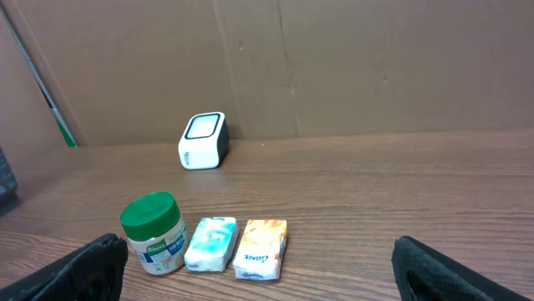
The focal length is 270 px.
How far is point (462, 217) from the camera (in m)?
0.334
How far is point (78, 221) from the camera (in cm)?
49.1
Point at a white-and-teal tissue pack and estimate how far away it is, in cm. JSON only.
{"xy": [209, 254], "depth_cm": 32.3}
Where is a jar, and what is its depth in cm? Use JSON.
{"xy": [153, 222], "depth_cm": 30.6}
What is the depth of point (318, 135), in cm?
64.1
